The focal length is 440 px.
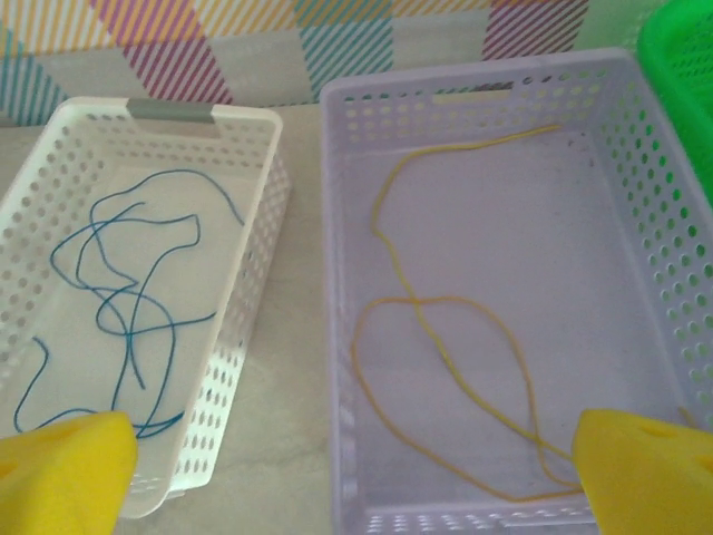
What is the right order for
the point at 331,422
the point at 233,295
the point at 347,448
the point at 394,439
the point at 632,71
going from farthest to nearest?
the point at 632,71
the point at 394,439
the point at 233,295
the point at 347,448
the point at 331,422

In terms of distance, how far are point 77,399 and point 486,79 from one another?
1.395 ft

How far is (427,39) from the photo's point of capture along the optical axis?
415mm

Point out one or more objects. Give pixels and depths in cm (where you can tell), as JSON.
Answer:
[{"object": "orange cable", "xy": [446, 302]}, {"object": "white basket", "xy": [247, 322], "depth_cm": 34.3}, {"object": "lavender basket", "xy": [334, 279], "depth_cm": 30.3}, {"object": "blue cable", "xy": [128, 332]}]

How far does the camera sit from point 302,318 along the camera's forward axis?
367 millimetres

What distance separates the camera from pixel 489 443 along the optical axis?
31.1 cm

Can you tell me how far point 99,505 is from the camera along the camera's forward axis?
0.271 ft

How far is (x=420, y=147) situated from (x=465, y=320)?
176 mm

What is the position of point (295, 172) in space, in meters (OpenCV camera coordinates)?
(-0.053, -0.095, 0.428)

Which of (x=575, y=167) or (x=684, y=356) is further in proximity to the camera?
(x=575, y=167)

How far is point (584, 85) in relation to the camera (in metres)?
0.367

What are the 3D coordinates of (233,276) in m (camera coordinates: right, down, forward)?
(-0.079, 0.005, 0.297)

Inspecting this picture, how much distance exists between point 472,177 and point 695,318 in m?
0.202

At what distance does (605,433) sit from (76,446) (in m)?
0.098

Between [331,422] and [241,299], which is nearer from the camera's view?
[331,422]

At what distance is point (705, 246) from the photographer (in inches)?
11.36

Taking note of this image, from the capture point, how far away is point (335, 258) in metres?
0.318

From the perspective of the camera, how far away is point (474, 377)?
331 mm
